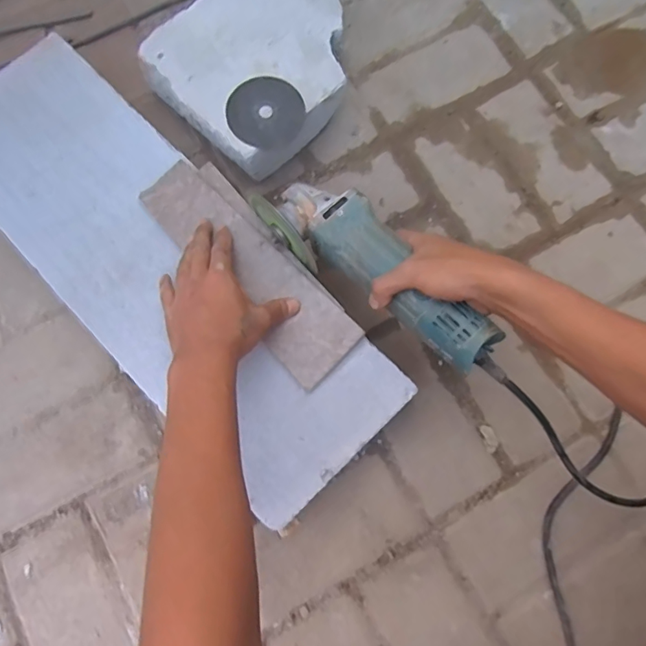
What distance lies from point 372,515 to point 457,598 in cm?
12.0

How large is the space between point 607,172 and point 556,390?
29.0cm

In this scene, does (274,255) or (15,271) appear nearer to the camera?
(274,255)

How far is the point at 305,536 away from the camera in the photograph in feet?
1.699

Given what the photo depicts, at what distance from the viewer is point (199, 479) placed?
29.4 cm

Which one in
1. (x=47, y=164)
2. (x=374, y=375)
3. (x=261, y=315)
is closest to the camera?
(x=261, y=315)

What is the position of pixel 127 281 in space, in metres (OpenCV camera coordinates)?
(-0.203, -0.043, 0.504)

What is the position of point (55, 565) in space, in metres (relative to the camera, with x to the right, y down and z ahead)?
(-0.283, 0.256, 0.513)

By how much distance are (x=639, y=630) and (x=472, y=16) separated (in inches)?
29.83

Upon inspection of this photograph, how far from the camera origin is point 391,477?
0.534m

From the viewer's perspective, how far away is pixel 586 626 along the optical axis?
506 millimetres

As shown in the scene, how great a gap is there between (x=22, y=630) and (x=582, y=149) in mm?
848

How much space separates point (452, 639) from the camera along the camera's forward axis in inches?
19.74

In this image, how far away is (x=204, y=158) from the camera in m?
0.613

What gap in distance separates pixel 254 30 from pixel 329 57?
9.1 cm

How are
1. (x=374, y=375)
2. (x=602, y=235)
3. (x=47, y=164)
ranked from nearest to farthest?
(x=374, y=375)
(x=47, y=164)
(x=602, y=235)

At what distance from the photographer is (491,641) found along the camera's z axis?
0.499 meters

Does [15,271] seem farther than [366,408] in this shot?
Yes

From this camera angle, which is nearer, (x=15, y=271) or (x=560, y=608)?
(x=560, y=608)

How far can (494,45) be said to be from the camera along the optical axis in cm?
64.4

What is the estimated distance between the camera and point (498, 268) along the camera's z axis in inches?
15.29

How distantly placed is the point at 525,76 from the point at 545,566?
1.966ft

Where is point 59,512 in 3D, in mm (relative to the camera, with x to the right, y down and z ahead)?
(-285, 205, 524)
